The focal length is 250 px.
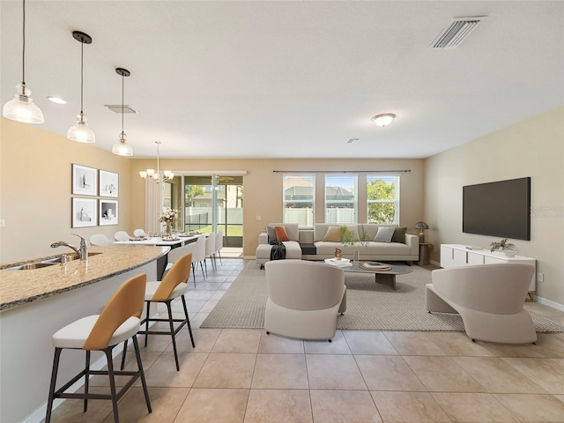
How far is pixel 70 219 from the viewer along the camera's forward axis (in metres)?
4.91

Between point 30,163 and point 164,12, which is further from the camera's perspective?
point 30,163

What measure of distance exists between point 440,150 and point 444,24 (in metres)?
4.58

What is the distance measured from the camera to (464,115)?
12.0 ft

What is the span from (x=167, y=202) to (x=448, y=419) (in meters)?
7.17

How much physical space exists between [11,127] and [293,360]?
5.26 m

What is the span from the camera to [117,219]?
6.39 meters

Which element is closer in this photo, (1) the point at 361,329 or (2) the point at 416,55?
(2) the point at 416,55

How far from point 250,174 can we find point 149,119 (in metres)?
3.25

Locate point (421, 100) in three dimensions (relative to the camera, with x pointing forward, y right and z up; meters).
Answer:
(3.15, 1.77, 1.42)

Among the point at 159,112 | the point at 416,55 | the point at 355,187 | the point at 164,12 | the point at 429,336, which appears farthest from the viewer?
the point at 355,187

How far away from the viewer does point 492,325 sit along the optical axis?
247 cm

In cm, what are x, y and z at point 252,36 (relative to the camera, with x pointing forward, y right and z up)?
(200, -24, 141)

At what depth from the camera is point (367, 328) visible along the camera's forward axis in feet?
9.21

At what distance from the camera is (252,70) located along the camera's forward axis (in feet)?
8.20

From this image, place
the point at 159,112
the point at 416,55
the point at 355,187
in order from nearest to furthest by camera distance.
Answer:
the point at 416,55 < the point at 159,112 < the point at 355,187

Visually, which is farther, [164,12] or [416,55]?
[416,55]

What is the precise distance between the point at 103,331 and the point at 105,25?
2.16 m

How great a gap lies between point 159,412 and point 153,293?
92cm

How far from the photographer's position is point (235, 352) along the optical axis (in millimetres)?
2354

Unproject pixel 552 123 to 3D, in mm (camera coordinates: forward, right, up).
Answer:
(3408, 3718, 1203)

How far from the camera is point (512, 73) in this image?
2.53 m

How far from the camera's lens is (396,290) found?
13.5 feet
